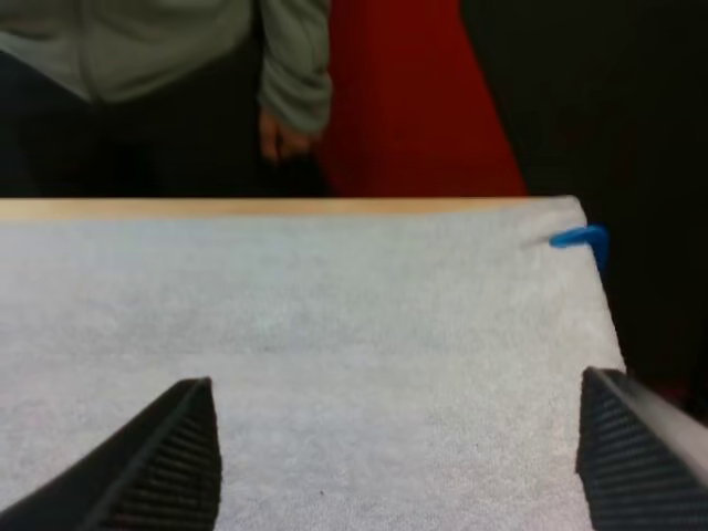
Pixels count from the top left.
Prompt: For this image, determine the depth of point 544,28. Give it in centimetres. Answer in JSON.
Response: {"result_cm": 78.5}

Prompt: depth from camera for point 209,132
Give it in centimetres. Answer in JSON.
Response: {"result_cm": 82.0}

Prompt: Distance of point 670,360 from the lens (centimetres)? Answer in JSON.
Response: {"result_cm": 112.2}

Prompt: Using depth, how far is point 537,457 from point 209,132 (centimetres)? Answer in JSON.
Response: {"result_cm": 55.1}

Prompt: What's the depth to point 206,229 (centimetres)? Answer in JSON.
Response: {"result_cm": 72.3}

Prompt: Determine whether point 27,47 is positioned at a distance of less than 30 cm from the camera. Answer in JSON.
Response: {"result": false}

